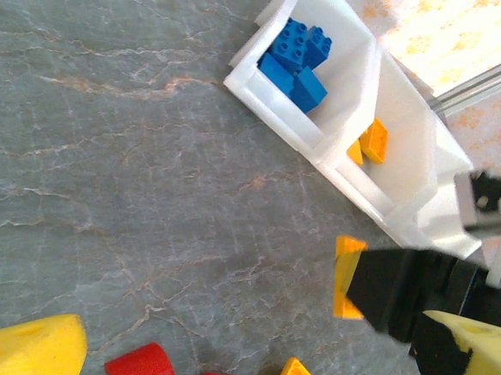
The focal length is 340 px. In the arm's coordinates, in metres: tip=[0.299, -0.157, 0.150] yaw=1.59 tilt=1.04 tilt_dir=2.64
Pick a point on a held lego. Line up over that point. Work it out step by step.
Held lego: at (347, 247)
Where the gripper would land: (94, 338)
Offset right in the picture: about 0.160 m
Offset up in the picture: about 0.067 m
Picture right, in the arm's axes = (cos(yaw), sin(yaw)) = (cos(1.59), sin(1.59)) = (-0.019, 1.000)
Picture up, in the arm's axes = (-sin(yaw), cos(yaw)) = (-1.000, -0.019)
Move = offset right * picture right + offset up * picture up = 0.160 * (-0.019, 1.000) + 0.067 * (-1.000, -0.019) = (-0.070, 0.159) m
Target = tip + move = (0.299, -0.157) + (-0.070, 0.159) = (0.229, 0.002) m
Distance to move = sqrt((-0.070)^2 + 0.159^2) = 0.174 m
Lined up to begin with (within 0.02 m)? 0.174 >= 0.02, so no
